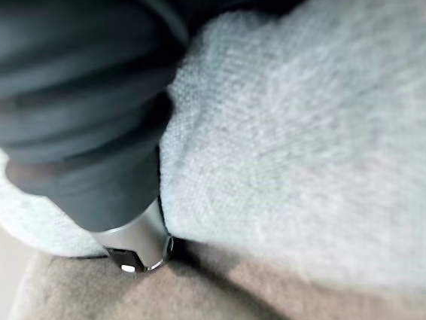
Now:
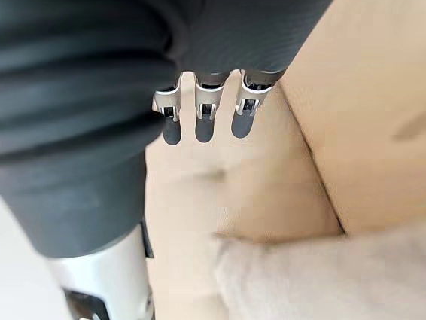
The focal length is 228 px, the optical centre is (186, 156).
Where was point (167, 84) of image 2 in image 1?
on the gripper
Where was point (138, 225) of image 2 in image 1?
on the gripper
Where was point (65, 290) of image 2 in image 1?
on the gripper
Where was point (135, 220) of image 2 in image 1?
on the gripper
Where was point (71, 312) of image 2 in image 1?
on the gripper
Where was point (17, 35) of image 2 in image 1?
on the gripper
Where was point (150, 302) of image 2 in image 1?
on the gripper
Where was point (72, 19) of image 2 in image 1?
on the gripper
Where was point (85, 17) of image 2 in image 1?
on the gripper
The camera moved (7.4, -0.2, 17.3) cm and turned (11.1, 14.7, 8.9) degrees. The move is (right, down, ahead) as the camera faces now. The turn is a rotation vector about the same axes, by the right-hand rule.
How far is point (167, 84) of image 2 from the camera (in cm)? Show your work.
Same point in image 1: it moves with the camera, so can't triangulate
Depth by eye ≈ 6.2 cm
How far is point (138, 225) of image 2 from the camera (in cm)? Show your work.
Same point in image 1: it moves with the camera, so can't triangulate
Depth by eye ≈ 7.3 cm
